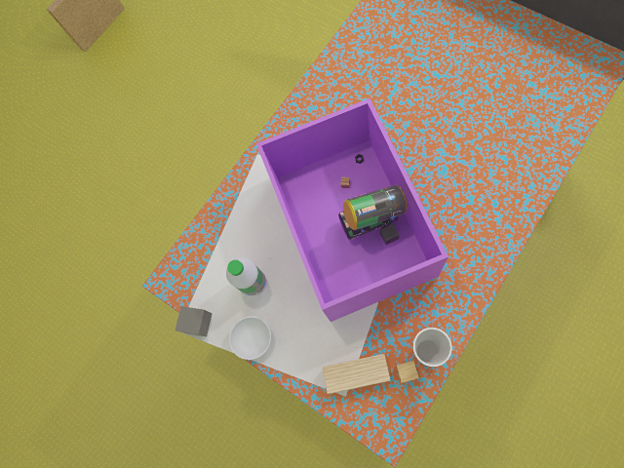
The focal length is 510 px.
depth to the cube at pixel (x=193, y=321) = 109.6 cm.
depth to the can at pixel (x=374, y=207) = 102.2 cm.
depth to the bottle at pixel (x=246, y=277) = 103.7 cm.
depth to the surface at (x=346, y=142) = 119.4 cm.
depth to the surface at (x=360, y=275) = 112.9 cm.
